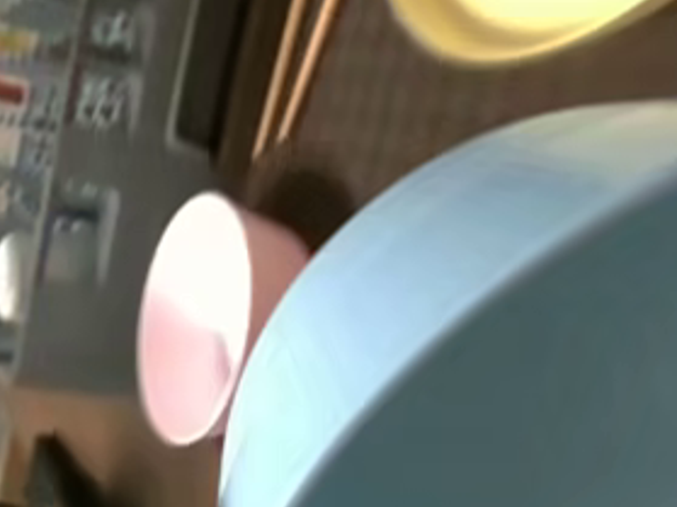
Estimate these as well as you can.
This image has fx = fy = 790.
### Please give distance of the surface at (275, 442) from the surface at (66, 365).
A string stretched from the surface at (275, 442) to the surface at (66, 365) would measure 41.4 centimeters.

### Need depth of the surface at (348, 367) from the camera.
The picture puts the surface at (348, 367) at a depth of 7.9 centimeters.

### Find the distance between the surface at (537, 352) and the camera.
The camera depth at the surface at (537, 352) is 13.5 centimeters.

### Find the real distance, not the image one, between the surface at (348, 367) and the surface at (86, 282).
The straight-line distance between the surface at (348, 367) and the surface at (86, 282) is 41.0 centimeters.

